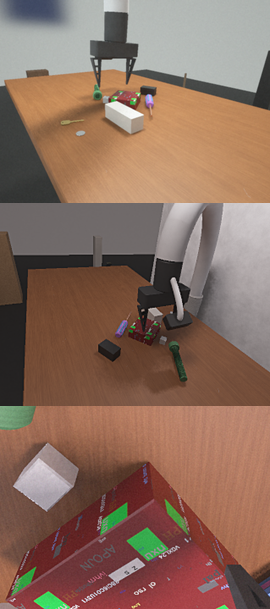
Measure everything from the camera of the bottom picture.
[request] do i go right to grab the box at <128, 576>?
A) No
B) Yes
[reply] B
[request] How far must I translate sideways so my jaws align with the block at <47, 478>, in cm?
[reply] Left 1.8 cm
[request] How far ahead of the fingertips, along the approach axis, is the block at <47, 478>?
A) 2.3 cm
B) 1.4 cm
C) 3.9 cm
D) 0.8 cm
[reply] C
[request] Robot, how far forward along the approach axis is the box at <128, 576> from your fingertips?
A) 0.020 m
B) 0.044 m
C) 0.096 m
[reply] A
